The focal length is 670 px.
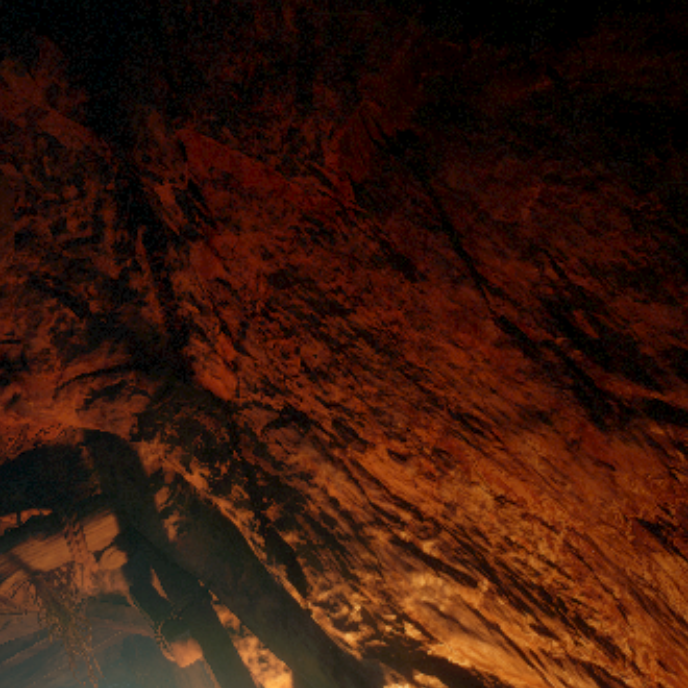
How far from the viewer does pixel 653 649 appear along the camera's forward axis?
181cm

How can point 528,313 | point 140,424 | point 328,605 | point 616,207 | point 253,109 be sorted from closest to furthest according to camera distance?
point 616,207
point 528,313
point 253,109
point 328,605
point 140,424

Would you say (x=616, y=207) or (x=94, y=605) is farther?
(x=94, y=605)

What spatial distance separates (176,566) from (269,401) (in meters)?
2.11

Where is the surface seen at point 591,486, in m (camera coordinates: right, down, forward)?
(0.49, 0.28, 1.50)

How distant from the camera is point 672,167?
87 centimetres

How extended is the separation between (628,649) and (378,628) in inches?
56.8

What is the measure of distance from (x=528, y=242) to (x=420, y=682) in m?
2.54

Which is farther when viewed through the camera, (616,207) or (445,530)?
(445,530)

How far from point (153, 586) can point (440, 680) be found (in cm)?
312

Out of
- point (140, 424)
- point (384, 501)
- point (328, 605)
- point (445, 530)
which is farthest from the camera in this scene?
point (140, 424)

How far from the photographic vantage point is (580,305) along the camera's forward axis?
114cm

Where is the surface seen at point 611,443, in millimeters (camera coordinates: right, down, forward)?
(468, 172, 1327)

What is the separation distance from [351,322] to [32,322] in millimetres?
2549

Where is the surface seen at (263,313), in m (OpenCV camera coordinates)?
(-0.32, -0.12, 2.55)

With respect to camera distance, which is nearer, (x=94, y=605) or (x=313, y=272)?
(x=313, y=272)

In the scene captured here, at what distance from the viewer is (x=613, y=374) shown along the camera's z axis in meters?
1.19

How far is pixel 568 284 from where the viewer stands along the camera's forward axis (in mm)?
1136

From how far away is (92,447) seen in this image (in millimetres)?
4606

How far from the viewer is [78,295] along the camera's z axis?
3.73 m

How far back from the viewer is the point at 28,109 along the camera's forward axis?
2.97 metres

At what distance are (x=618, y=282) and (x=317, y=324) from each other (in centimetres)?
131

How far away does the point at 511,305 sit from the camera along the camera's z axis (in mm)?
1336
